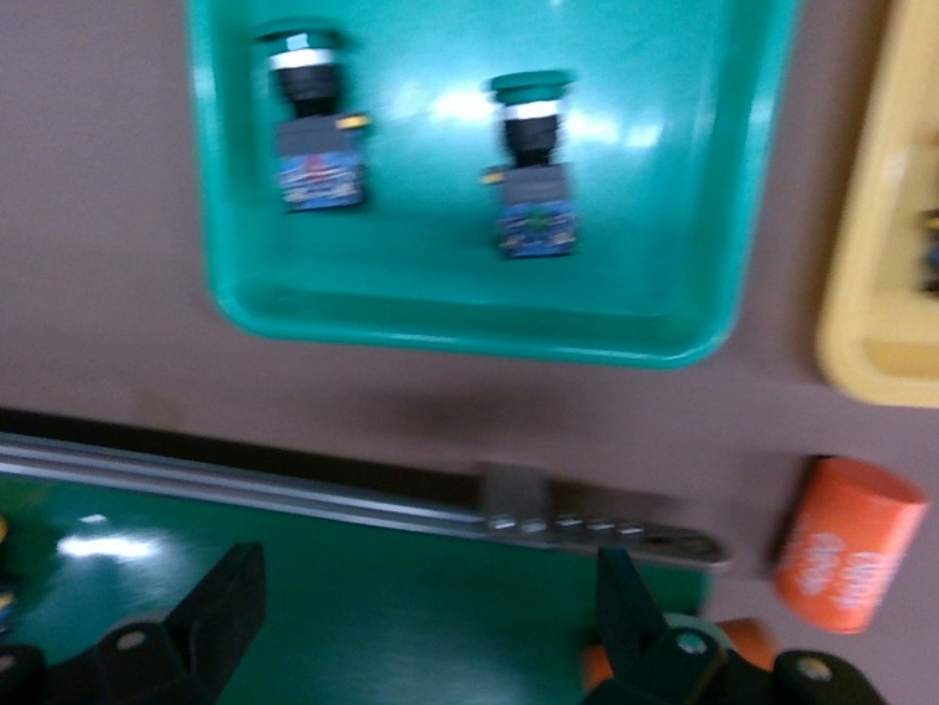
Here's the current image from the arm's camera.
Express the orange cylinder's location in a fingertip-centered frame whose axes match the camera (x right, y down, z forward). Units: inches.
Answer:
(7.9, 1.5, 4.7)
